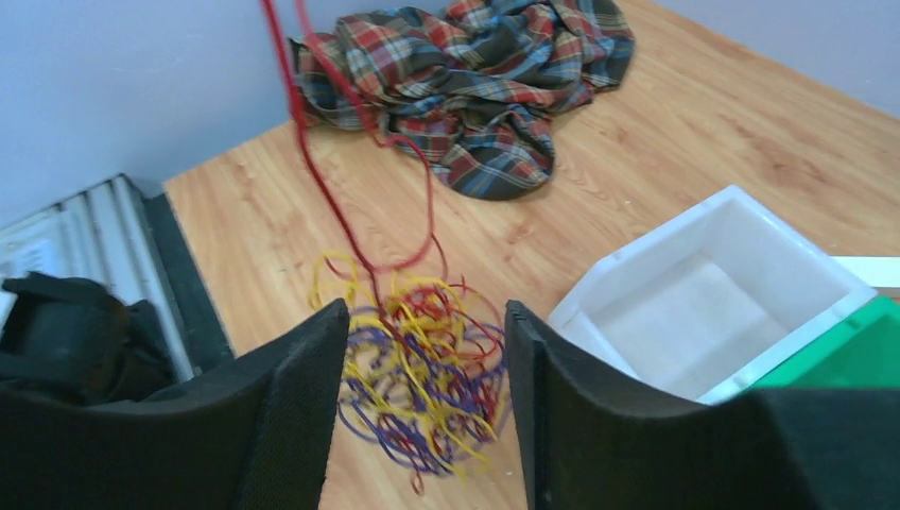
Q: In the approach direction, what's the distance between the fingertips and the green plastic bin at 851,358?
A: That'd be 0.075 m.
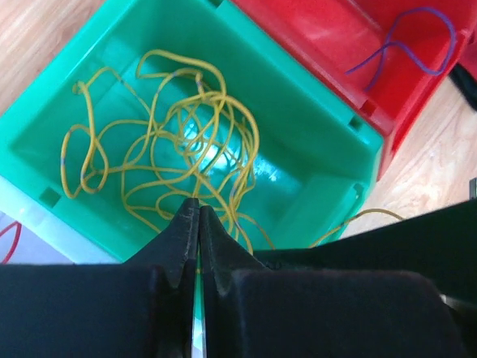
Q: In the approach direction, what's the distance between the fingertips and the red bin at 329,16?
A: That'd be 0.164 m.
